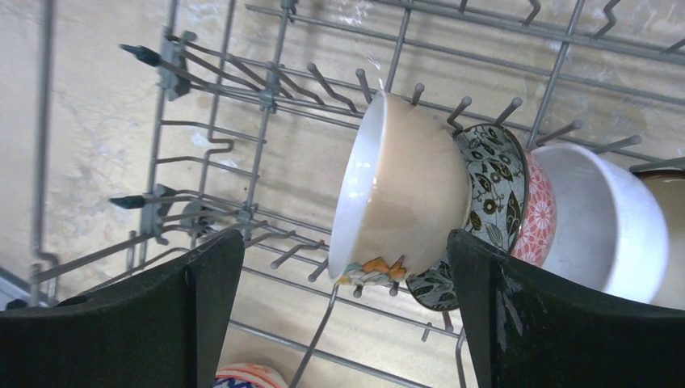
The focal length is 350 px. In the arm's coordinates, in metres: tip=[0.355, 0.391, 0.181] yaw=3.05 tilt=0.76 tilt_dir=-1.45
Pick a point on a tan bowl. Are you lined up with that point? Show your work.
Tan bowl: pixel (404, 194)
Where the gripper would land if lowered vertically: (350, 229)
Gap right in the image ≈ 0.024 m
Gap up in the image ≈ 0.016 m
Image right, in the arm's axes = (cos(yaw), sin(yaw)) = (cos(3.05), sin(3.05)) = (-0.996, 0.091)
Image up, in the arm's axes = (-sin(yaw), cos(yaw)) = (-0.091, -0.996)
Move = gap right × image right + gap up × image up = 0.024 × (-0.996, 0.091) + 0.016 × (-0.091, -0.996) = (-0.025, -0.014) m
Goal = tip + move = (0.355, 0.391) + (-0.025, -0.014) = (0.330, 0.377) m
Distance to move = √((-0.025)² + (-0.014)²) = 0.029 m
Lined up (within 0.02 m)? 0.029 ≥ 0.02, so no
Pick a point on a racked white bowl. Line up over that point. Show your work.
Racked white bowl: pixel (598, 218)
Where the gripper would land if lowered vertically: (350, 229)
Gap right in the image ≈ 0.113 m
Gap up in the image ≈ 0.004 m
Image right, in the arm's axes = (cos(yaw), sin(yaw)) = (cos(3.05), sin(3.05)) = (-0.996, 0.091)
Image up, in the arm's axes = (-sin(yaw), cos(yaw)) = (-0.091, -0.996)
Move = gap right × image right + gap up × image up = 0.113 × (-0.996, 0.091) + 0.004 × (-0.091, -0.996) = (-0.113, 0.006) m
Goal = tip + move = (0.355, 0.391) + (-0.113, 0.006) = (0.242, 0.397) m
Distance to move = √((-0.113)² + 0.006²) = 0.113 m
Already lined up (within 0.02 m)? 0.113 ≥ 0.02, so no
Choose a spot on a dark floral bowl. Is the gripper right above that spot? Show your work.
Dark floral bowl: pixel (493, 186)
Where the gripper would land if lowered vertically: (350, 229)
Gap right in the image ≈ 0.066 m
Gap up in the image ≈ 0.019 m
Image right, in the arm's axes = (cos(yaw), sin(yaw)) = (cos(3.05), sin(3.05)) = (-0.996, 0.091)
Image up, in the arm's axes = (-sin(yaw), cos(yaw)) = (-0.091, -0.996)
Move = gap right × image right + gap up × image up = 0.066 × (-0.996, 0.091) + 0.019 × (-0.091, -0.996) = (-0.067, -0.013) m
Goal = tip + move = (0.355, 0.391) + (-0.067, -0.013) = (0.288, 0.378) m
Distance to move = √((-0.067)² + (-0.013)²) = 0.068 m
Lined up (within 0.02 m)? 0.068 ≥ 0.02, so no
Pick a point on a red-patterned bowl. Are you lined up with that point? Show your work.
Red-patterned bowl: pixel (537, 218)
Where the gripper would land if lowered vertically: (350, 229)
Gap right in the image ≈ 0.086 m
Gap up in the image ≈ 0.004 m
Image right, in the arm's axes = (cos(yaw), sin(yaw)) = (cos(3.05), sin(3.05)) = (-0.996, 0.091)
Image up, in the arm's axes = (-sin(yaw), cos(yaw)) = (-0.091, -0.996)
Move = gap right × image right + gap up × image up = 0.086 × (-0.996, 0.091) + 0.004 × (-0.091, -0.996) = (-0.086, 0.004) m
Goal = tip + move = (0.355, 0.391) + (-0.086, 0.004) = (0.269, 0.395) m
Distance to move = √((-0.086)² + 0.004²) = 0.086 m
Lined up (within 0.02 m)? 0.086 ≥ 0.02, so no
